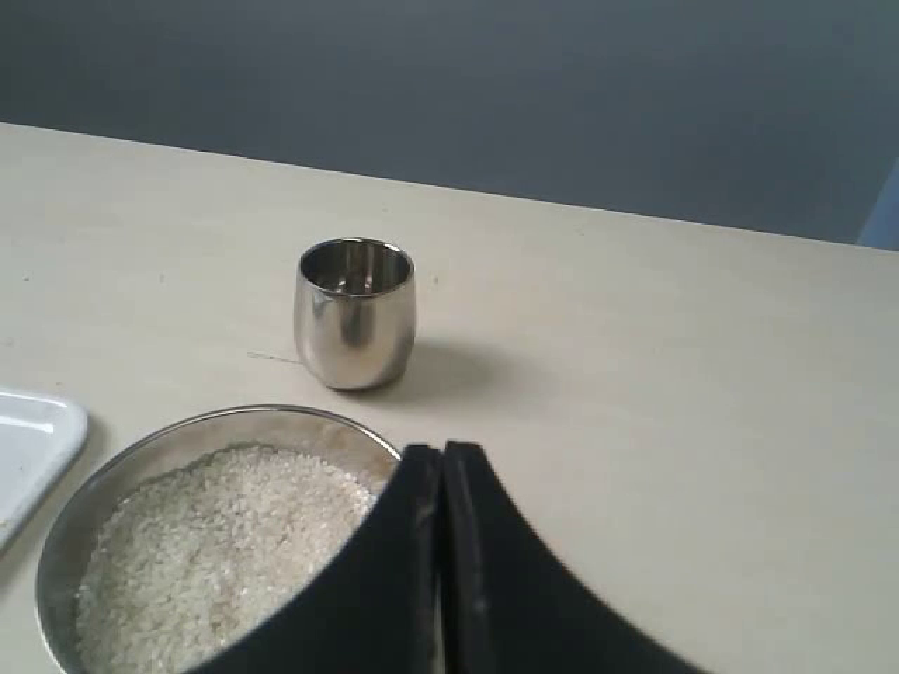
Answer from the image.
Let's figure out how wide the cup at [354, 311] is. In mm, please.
69 millimeters
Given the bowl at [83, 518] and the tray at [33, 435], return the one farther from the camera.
The tray
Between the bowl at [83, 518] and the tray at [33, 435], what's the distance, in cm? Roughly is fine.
13 centimeters
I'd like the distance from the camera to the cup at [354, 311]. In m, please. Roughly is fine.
0.38 meters
